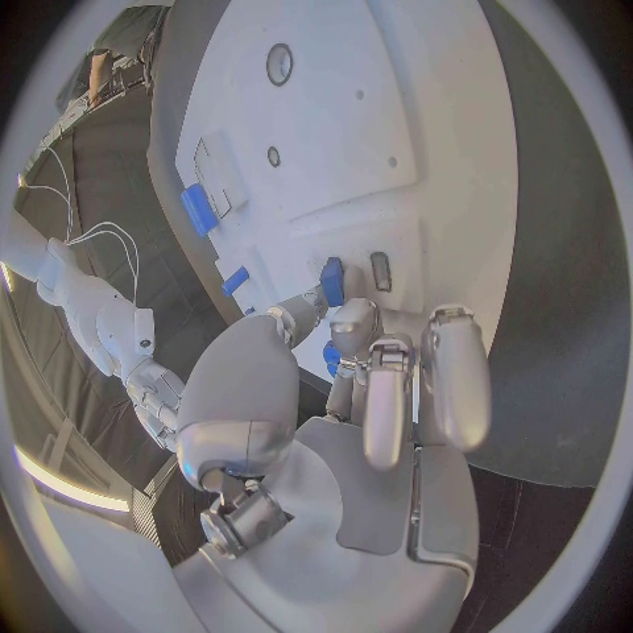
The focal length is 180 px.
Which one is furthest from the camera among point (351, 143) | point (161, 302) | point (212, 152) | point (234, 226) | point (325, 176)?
point (161, 302)

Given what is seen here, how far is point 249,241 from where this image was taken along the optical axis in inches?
8.15

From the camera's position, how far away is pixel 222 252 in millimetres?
283

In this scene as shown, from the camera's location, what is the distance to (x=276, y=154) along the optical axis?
10.7cm

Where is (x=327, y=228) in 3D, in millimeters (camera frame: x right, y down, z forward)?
(6, -53, 126)

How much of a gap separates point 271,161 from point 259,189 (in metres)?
0.04

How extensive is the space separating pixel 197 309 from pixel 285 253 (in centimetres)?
113.7

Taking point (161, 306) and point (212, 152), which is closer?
point (212, 152)

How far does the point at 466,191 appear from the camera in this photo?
61mm

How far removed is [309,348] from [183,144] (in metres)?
0.33

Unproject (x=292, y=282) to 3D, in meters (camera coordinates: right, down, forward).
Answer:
(-0.030, -0.032, 0.197)

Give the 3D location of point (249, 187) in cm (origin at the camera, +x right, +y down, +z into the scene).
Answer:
(-6.8, -10.2, 15.1)

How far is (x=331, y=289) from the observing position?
0.12 metres

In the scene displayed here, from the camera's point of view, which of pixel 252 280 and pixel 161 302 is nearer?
pixel 252 280

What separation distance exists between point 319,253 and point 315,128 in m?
0.07

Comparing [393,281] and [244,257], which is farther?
[244,257]

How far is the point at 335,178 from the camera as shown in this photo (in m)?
0.10

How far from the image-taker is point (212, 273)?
42.3 centimetres

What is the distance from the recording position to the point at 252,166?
5.13 inches

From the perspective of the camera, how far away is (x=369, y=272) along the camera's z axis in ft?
0.39

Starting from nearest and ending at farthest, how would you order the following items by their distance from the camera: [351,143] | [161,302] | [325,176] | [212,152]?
[351,143] → [325,176] → [212,152] → [161,302]

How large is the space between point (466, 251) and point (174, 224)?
69.5cm
